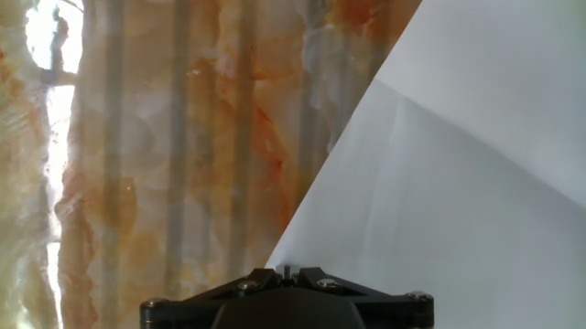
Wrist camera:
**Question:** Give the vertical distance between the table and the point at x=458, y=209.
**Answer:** 0.0 inches.

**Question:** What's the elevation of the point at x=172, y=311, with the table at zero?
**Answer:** 5.8 inches.

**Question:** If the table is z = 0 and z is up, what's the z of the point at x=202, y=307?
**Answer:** 5.7 inches.

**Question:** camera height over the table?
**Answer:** 10.0 inches.

